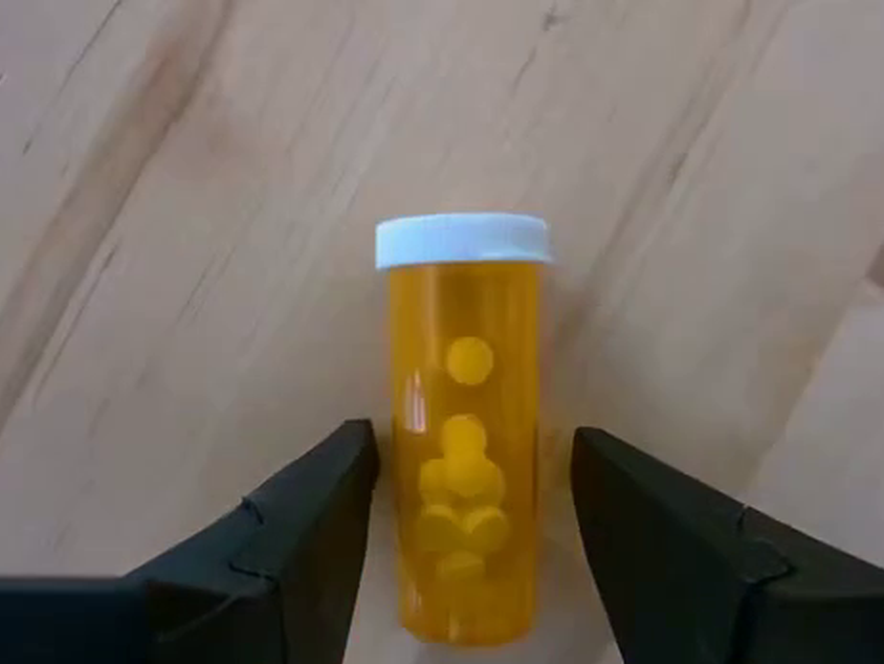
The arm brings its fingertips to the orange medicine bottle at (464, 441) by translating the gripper 4 millimeters left, 12 millimeters up and 15 millimeters back.
